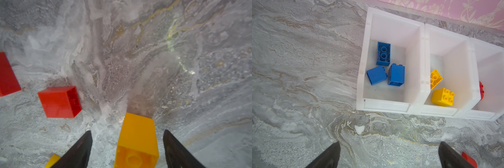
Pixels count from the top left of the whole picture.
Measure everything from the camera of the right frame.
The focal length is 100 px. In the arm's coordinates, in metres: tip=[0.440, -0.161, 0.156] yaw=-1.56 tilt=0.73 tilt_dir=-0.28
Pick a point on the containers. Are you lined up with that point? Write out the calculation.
Containers: pixel (422, 66)
Where the gripper would land if it went straight down: (372, 128)
Offset right in the picture: about 0.084 m
Offset up in the picture: about 0.112 m
Picture right, in the arm's axes = (cos(yaw), sin(yaw)) = (cos(-1.56), sin(-1.56)) = (0.011, -1.000)
Picture up, in the arm's axes = (-sin(yaw), cos(yaw)) = (1.000, 0.011)
Move = offset right * picture right + offset up * picture up = 0.084 * (0.011, -1.000) + 0.112 * (1.000, 0.011) = (0.113, -0.083) m
Goal = tip + move = (0.440, -0.161) + (0.113, -0.083) = (0.553, -0.244) m
Length of the move = sqrt(0.113^2 + (-0.083)^2) = 0.140 m
Lined up (within 0.02 m)? 0.140 >= 0.02, so no
